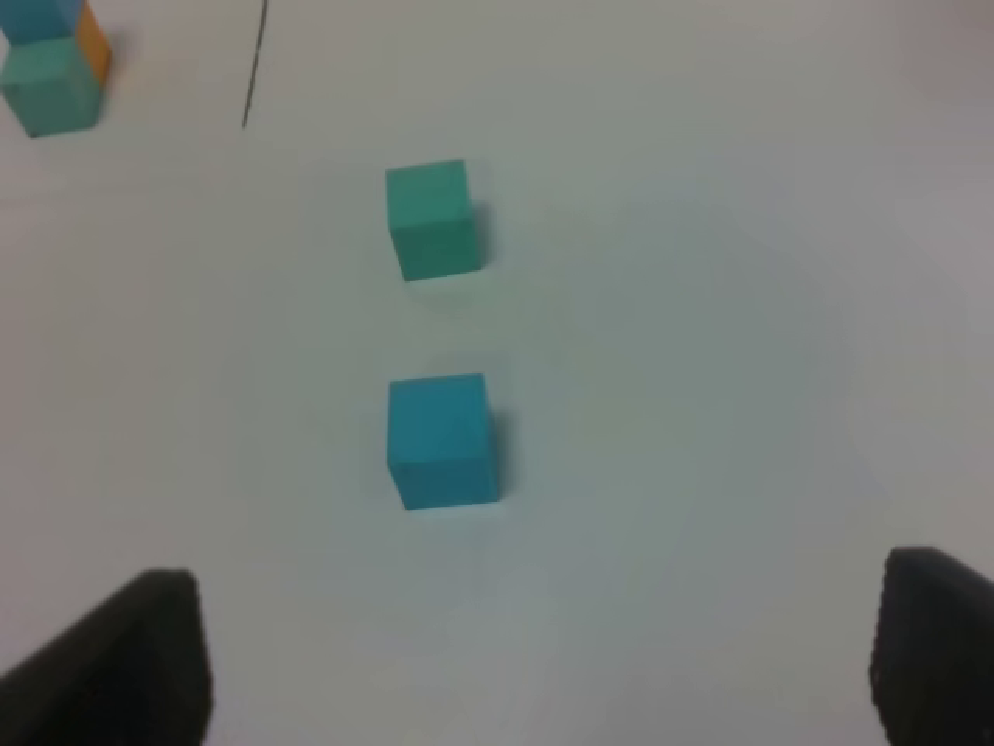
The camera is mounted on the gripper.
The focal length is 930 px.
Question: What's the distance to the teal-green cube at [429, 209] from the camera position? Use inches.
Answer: The camera is 18.0 inches from the teal-green cube at [429, 209].

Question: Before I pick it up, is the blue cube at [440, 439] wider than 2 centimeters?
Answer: Yes.

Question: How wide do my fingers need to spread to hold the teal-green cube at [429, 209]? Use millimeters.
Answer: My estimate is 41 millimeters.

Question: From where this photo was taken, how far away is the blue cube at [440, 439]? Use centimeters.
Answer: Somewhere near 37.0 centimeters.

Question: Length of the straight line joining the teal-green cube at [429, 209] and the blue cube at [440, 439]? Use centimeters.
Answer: 13.9 centimeters

